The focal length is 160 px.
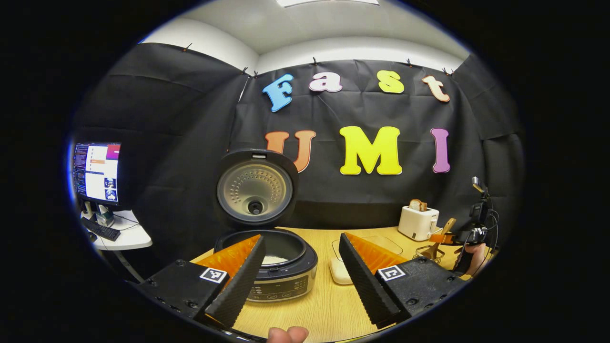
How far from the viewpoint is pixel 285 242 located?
0.368 metres

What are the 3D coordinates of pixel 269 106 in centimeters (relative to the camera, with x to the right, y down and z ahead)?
(-22.4, -49.2, 89.6)

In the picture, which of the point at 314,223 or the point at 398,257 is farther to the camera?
the point at 314,223

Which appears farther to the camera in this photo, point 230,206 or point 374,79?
point 374,79

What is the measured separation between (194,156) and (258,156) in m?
0.664

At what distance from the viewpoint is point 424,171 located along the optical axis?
1.957 feet

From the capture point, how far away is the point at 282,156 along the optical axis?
328 millimetres

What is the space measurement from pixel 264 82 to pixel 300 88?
31.8 centimetres

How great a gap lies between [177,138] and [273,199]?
2.364 feet

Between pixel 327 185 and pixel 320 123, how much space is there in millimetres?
391

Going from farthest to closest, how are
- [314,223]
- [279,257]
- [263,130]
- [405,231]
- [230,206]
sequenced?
[263,130] > [314,223] > [405,231] > [279,257] > [230,206]

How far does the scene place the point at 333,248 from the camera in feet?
1.688

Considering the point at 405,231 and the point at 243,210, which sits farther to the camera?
the point at 405,231

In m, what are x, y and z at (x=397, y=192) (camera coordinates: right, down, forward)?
(0.467, 0.109, 0.651)

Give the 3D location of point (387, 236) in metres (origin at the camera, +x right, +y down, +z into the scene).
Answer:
(0.389, 0.333, 0.575)

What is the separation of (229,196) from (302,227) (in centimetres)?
55.2

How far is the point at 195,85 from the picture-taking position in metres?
0.600

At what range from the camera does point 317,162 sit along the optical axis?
78.8 cm

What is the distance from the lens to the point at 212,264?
7.5 cm

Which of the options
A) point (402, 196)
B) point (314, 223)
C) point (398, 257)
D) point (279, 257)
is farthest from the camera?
point (314, 223)

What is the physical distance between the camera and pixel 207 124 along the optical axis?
0.747m

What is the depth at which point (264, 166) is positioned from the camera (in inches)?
12.95

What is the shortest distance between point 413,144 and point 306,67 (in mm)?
903
